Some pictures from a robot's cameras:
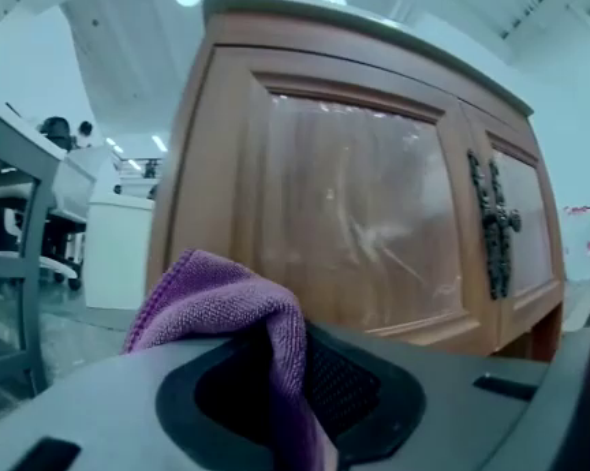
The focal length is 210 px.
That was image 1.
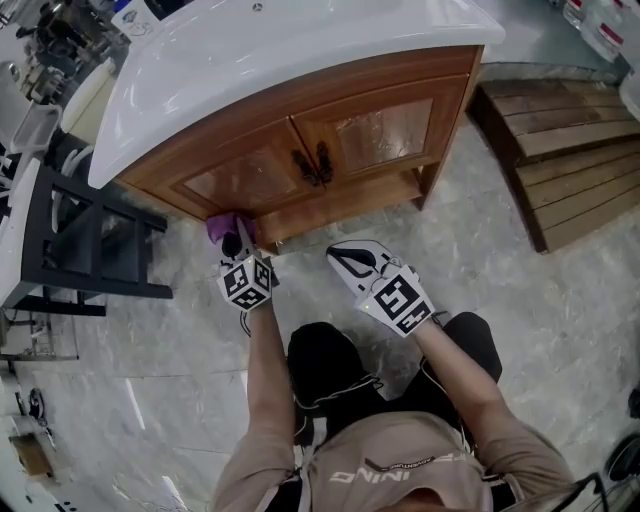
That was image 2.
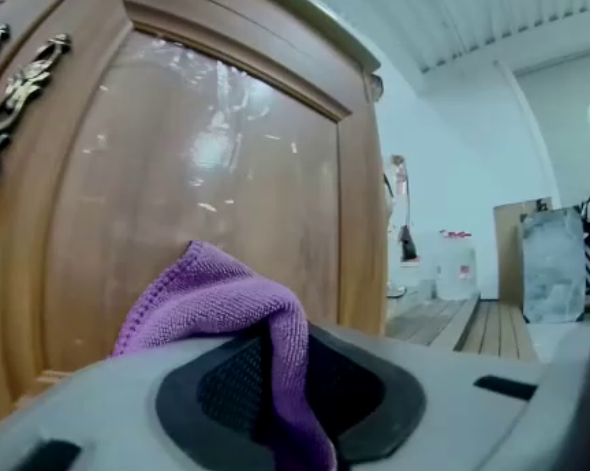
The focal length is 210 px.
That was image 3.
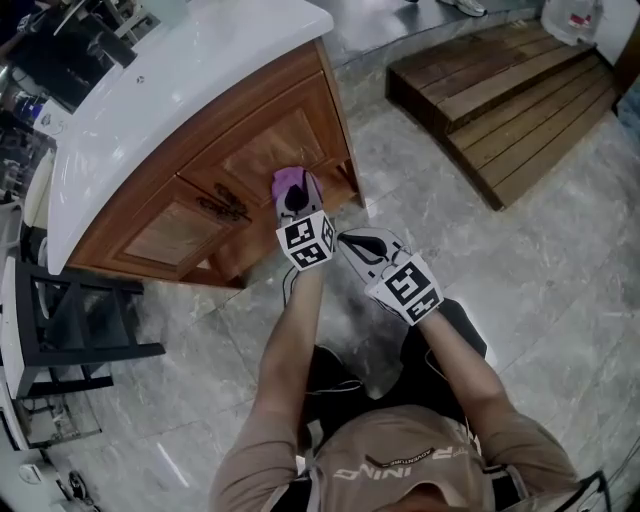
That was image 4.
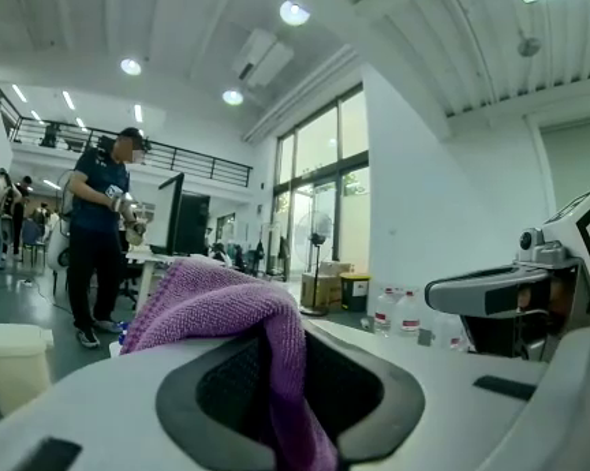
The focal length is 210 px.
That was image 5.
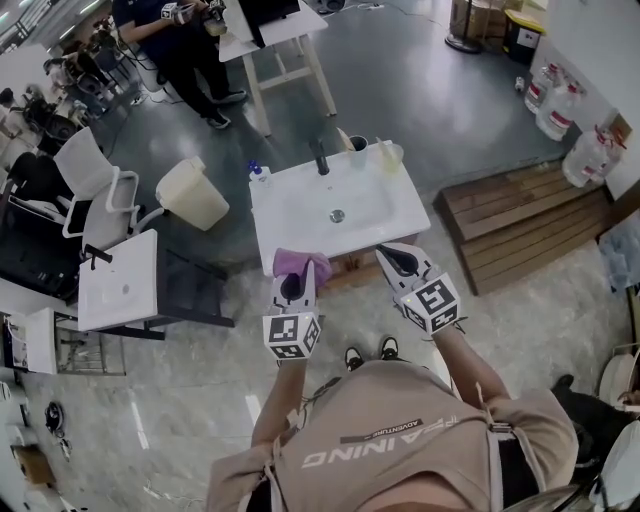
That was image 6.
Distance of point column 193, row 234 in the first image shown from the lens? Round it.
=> 11 centimetres
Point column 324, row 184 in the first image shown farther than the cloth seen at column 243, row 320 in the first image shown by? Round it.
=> 5 centimetres
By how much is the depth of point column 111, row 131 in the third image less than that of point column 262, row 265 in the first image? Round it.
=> 6 centimetres
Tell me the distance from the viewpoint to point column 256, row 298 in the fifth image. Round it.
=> 9 centimetres
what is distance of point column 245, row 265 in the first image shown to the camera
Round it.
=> 12 centimetres
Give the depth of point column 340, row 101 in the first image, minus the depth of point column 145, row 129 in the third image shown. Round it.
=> 8 centimetres
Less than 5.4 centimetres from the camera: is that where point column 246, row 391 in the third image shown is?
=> No
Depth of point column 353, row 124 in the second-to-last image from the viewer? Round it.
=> 389 centimetres
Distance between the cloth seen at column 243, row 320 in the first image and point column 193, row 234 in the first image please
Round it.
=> 6 centimetres
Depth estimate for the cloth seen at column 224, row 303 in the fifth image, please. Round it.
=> 8 centimetres
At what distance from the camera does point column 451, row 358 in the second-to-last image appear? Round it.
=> 6 centimetres
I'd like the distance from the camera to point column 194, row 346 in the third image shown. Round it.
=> 8 centimetres
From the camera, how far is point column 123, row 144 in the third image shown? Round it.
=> 7 centimetres
